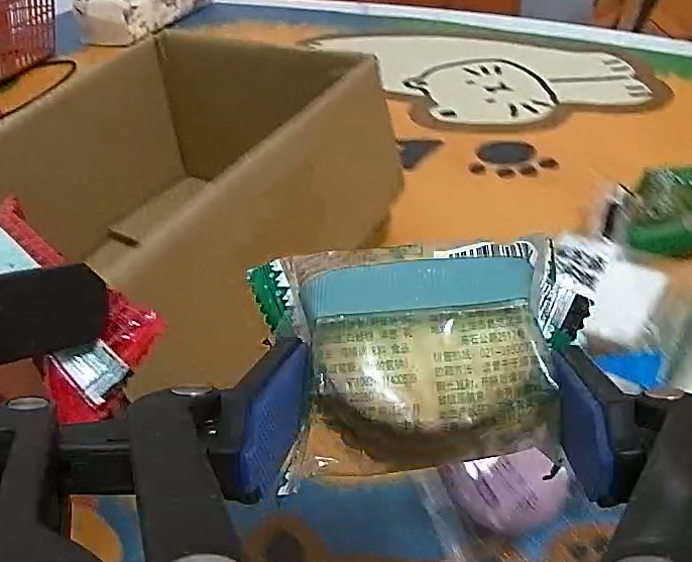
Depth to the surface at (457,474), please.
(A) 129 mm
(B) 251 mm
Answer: (B) 251 mm
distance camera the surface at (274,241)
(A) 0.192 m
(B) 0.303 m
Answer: (B) 0.303 m
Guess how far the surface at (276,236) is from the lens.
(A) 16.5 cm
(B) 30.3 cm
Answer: (B) 30.3 cm
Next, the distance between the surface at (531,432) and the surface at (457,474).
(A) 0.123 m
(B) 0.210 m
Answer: (A) 0.123 m
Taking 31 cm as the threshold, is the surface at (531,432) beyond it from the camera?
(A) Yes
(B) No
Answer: (B) No
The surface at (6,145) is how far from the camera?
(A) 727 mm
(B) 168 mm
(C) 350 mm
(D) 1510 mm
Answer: (C) 350 mm
